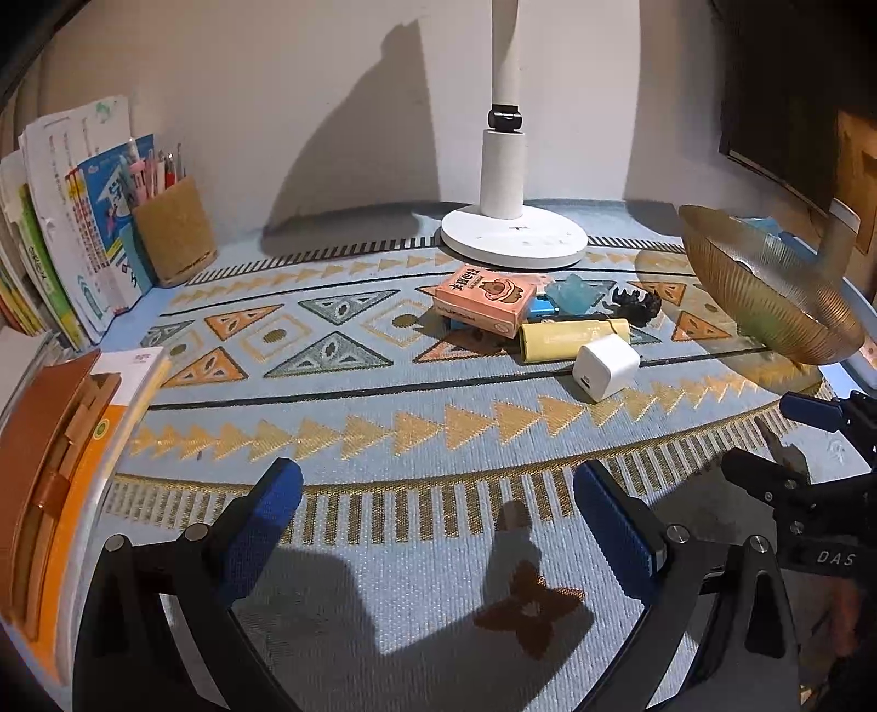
1. To reach the pen holder at 175,228 in this image, which way should the yellow tube at 549,339 go vertically?
Up.
2. Does the pink box at 479,297 have a width smaller than 3.9 in?
Yes.
3. Tell me whether the pen holder at 175,228 has to head closer to the camera or farther from the camera to reach the yellow tube at 549,339.
Closer.
4. Which way, left or right, should the pen holder at 175,228 be dragged across the image to reach the pink box at 479,297?
Right.
5. Moving the yellow tube at 549,339 toward the pen holder at 175,228: is that a move to the left or to the right in this view?
Left.
